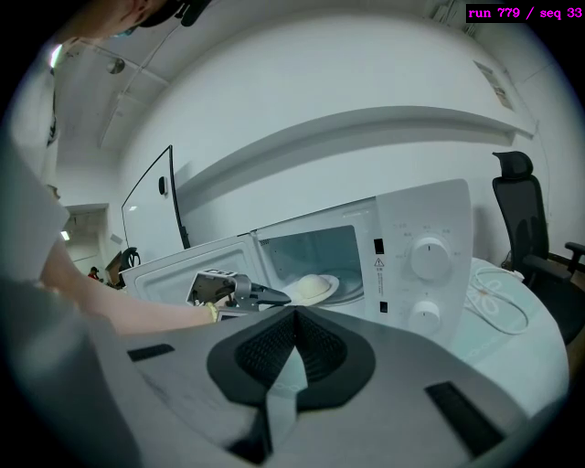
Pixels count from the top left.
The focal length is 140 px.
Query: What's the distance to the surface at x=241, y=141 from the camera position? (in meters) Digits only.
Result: 0.661
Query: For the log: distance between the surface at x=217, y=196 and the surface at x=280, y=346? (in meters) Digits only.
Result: 1.070
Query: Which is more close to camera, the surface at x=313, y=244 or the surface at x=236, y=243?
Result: surface at x=236, y=243
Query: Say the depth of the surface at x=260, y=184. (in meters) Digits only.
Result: 0.823
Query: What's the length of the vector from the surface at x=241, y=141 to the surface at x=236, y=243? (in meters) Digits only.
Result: 0.644
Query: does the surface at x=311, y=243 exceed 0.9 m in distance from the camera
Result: nope
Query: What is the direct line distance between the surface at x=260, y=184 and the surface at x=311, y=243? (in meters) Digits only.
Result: 0.517
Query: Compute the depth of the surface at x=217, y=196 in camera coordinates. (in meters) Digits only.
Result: 0.921
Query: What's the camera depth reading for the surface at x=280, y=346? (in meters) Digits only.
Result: 0.079
